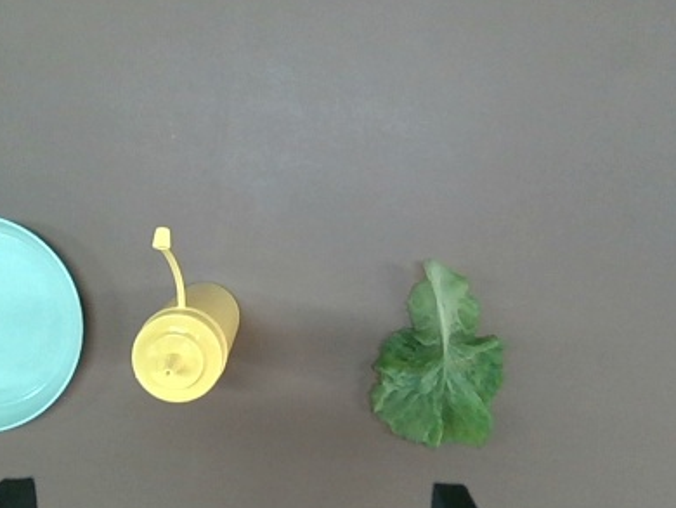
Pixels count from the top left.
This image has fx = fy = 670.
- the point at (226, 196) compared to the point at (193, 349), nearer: The point at (193, 349)
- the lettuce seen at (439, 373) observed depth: 60.2 cm
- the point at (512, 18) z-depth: 60.2 cm
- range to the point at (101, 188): 59.2 cm
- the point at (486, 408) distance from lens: 61.3 cm
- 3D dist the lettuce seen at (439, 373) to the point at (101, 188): 34.5 cm
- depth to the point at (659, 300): 62.9 cm
